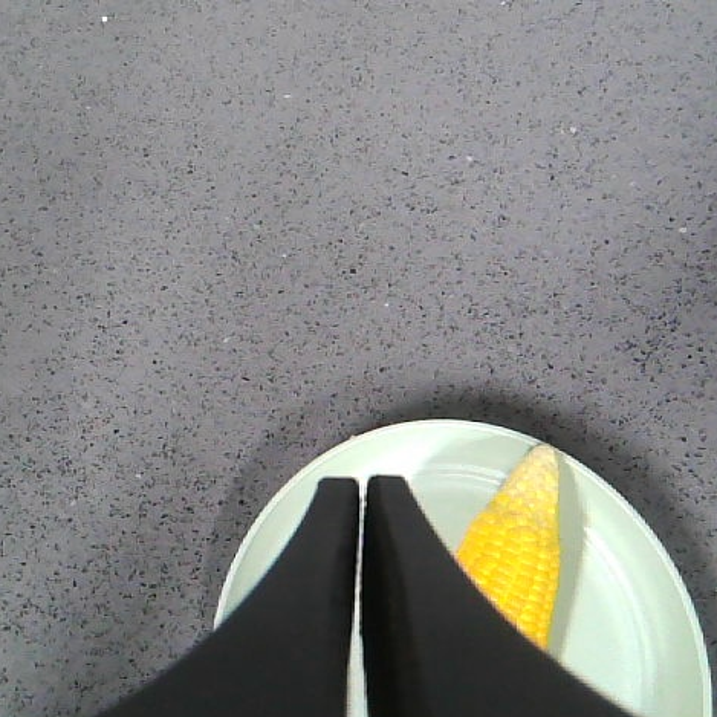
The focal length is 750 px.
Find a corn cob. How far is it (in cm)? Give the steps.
Location: (508, 554)
Endpoints: (460, 546), (558, 546)
Apparent size = 558 - 460 = 98 px
Physical size ≈ 3.8 cm
Depth = focal length · physical size / apparent size = 750 · 3.8 / 98 = 29.1 cm
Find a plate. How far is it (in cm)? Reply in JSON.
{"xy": [627, 635], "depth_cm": 30.4}
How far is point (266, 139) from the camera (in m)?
0.42
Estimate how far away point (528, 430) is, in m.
0.34
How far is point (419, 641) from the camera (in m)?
0.07
